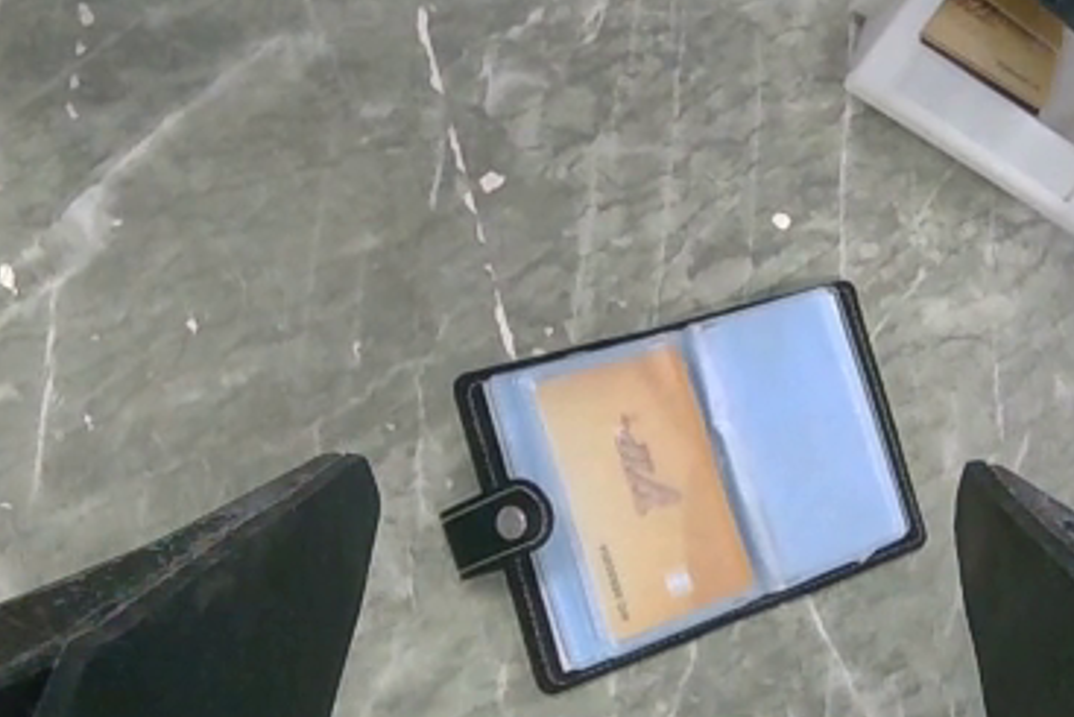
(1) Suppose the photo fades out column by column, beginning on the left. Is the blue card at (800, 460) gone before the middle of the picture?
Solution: no
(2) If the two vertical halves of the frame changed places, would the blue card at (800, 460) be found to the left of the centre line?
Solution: yes
